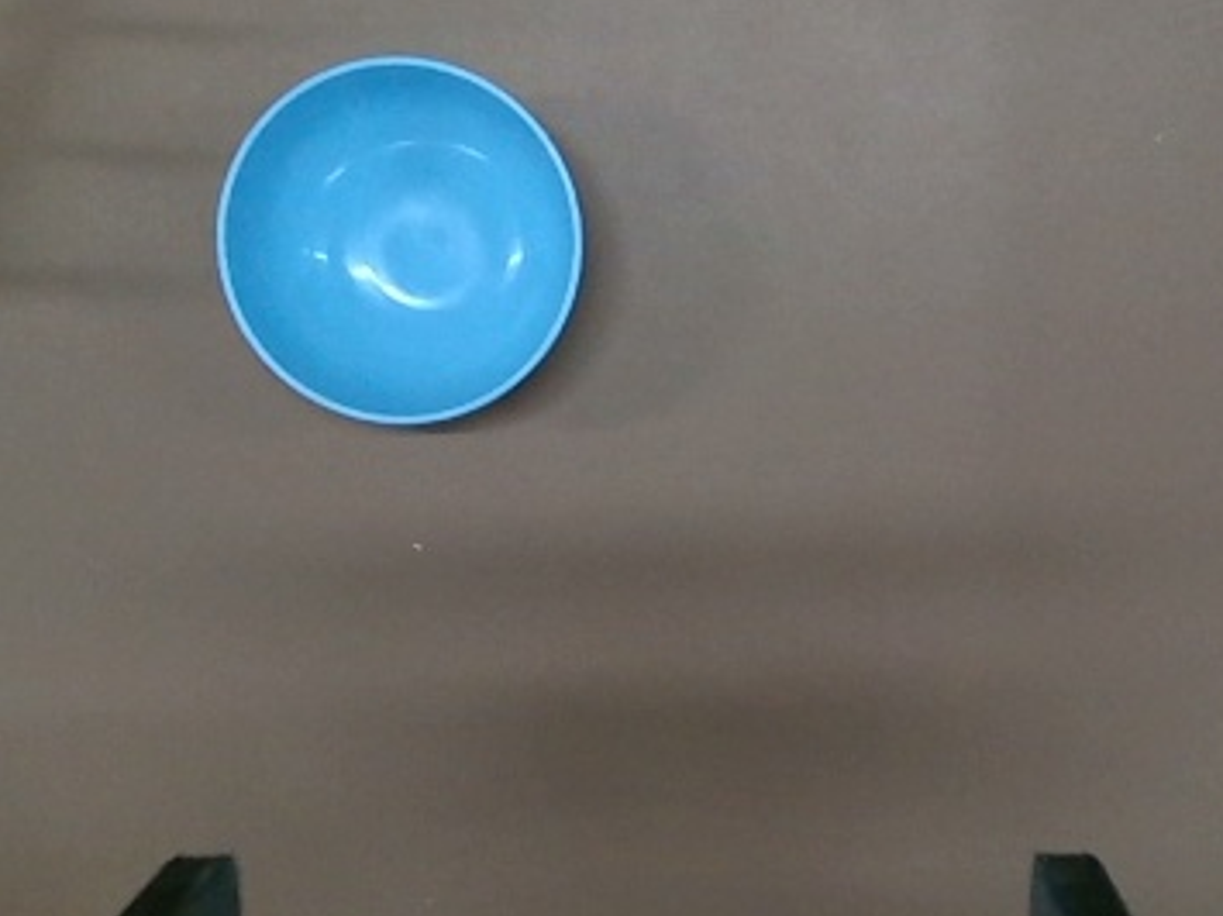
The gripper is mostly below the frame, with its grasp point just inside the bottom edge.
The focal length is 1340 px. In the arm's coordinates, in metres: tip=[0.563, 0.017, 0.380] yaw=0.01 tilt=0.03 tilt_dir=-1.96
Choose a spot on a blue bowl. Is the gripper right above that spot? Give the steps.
Blue bowl: at (394, 218)
Spot straight below the gripper: (711, 423)
Gap right in the image: about -0.124 m
Gap up in the image: about 0.086 m
Image right, in the arm's axes = (cos(yaw), sin(yaw)) = (cos(0.01), sin(0.01)) = (1.000, 0.010)
Image up, in the arm's axes = (-sin(yaw), cos(yaw)) = (-0.010, 1.000)
Move = gap right * image right + gap up * image up = -0.124 * (1.000, 0.010) + 0.086 * (-0.010, 1.000) = (-0.125, 0.085) m
Goal = tip + move = (0.563, 0.017) + (-0.125, 0.085) = (0.438, 0.102) m
Length of the move = sqrt((-0.125)^2 + 0.085^2) = 0.151 m
Lined up (within 0.02 m)? 0.151 >= 0.02, so no
